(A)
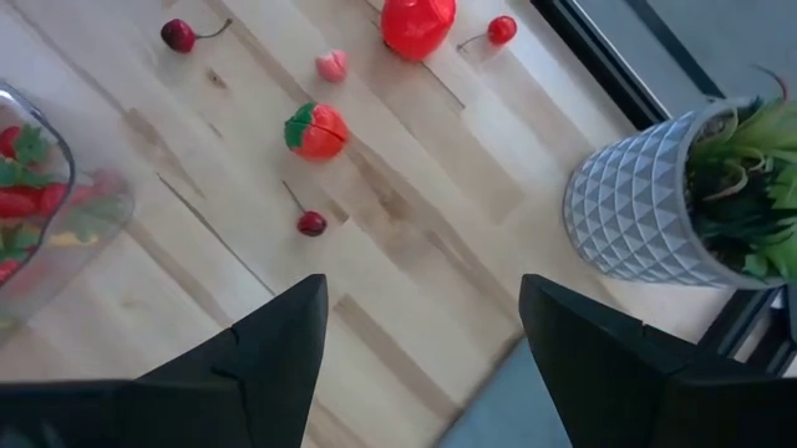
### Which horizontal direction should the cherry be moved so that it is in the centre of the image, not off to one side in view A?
right

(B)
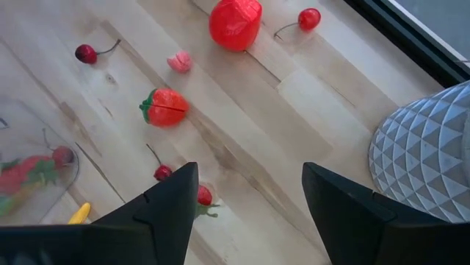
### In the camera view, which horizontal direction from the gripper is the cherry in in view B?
left

